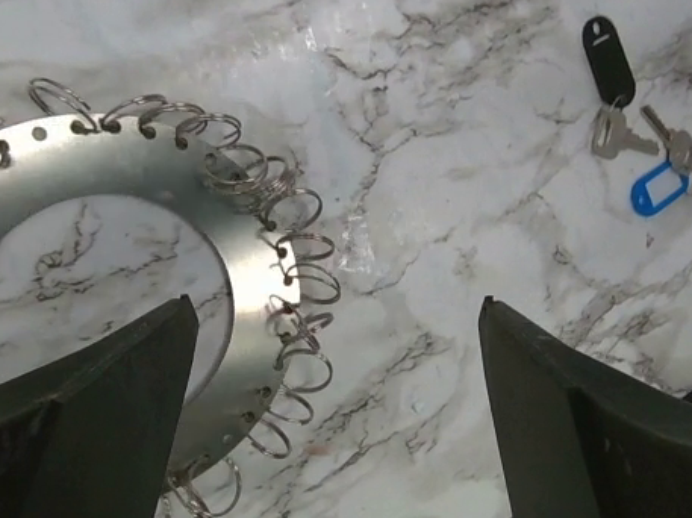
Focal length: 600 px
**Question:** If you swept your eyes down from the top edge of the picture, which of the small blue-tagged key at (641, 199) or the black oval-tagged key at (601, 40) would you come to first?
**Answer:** The black oval-tagged key

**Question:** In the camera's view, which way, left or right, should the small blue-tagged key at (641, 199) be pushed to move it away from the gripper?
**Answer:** Right

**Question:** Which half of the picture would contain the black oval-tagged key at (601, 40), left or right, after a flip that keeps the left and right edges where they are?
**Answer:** Right

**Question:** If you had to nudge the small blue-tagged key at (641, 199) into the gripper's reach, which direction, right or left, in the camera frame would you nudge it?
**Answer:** Left

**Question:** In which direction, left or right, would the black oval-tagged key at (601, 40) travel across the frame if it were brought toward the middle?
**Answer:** Left

